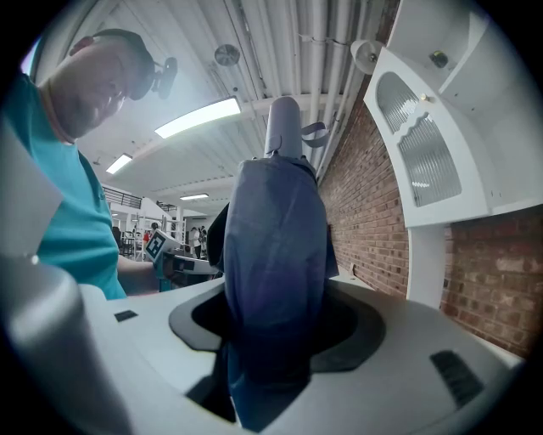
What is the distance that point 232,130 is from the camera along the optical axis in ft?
5.97

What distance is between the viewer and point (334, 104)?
106.0cm

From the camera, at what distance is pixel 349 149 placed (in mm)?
1300

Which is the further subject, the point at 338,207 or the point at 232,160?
the point at 232,160

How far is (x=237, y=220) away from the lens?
0.08m

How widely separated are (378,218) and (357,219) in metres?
0.40

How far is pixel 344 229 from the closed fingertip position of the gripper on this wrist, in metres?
1.90

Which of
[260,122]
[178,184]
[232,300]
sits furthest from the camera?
[178,184]

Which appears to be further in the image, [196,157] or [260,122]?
[196,157]

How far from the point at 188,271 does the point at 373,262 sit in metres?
1.33

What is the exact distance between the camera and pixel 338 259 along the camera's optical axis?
6.192ft

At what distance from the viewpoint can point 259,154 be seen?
2520 mm

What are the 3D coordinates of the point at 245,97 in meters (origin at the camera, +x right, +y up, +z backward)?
(-0.327, 1.466, -1.262)

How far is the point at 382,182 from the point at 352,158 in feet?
1.97

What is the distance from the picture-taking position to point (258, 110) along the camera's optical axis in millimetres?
1321

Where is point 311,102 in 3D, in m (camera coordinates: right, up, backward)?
(0.398, 1.122, -1.015)

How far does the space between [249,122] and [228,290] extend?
218.2 centimetres

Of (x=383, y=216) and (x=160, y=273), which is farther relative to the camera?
(x=383, y=216)

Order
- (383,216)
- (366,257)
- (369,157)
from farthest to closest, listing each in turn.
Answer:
(366,257) > (369,157) > (383,216)

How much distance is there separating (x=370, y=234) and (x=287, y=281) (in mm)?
1322

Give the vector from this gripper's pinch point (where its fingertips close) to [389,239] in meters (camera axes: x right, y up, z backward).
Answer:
(0.879, -0.127, -0.642)

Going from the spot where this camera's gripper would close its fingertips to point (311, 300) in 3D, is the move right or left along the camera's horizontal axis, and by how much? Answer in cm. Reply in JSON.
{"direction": "right", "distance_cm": 3.3}

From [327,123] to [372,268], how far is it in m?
1.61

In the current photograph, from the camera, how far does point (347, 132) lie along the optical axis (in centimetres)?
128.1

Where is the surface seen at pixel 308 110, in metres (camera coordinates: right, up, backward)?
(0.444, 1.275, -1.284)

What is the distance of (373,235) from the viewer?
38.08 inches

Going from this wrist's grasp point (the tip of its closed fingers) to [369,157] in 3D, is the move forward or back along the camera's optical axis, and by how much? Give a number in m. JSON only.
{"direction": "forward", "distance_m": 0.831}
